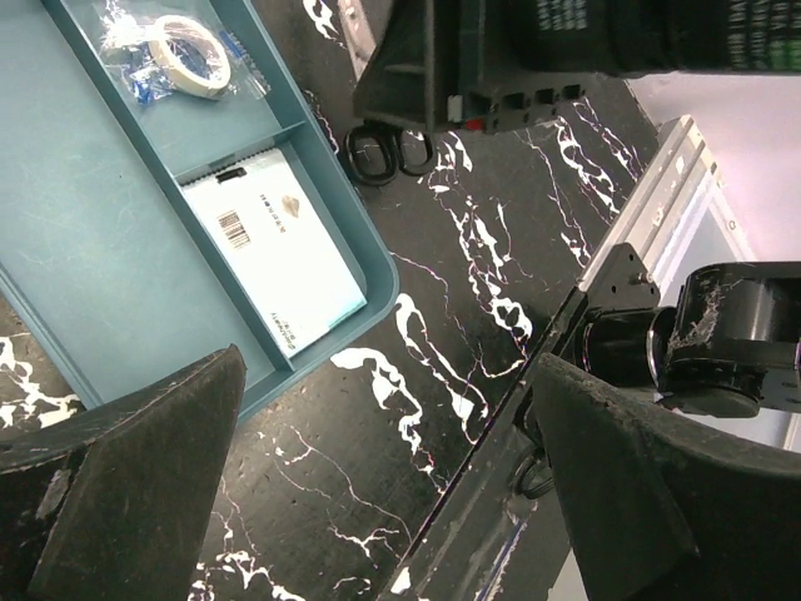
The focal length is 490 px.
Looking at the white packet near x=282, y=251, how wide is it? Round it. Don't use digits.

Two inches.

Please tell me how long the white packet near x=282, y=251 is. Round it. Don't use digits.

Four inches.

please estimate depth for the white packet near x=282, y=251
Round it. Don't use digits.

Ten inches.

So how far away from us is the tray near x=75, y=226 in this picture? Round it. Don't use digits.

Eight inches.

Checking: how far is the bagged tape roll near x=189, y=53 from my camera right now? Round it. Don't use digits.

Nine inches.

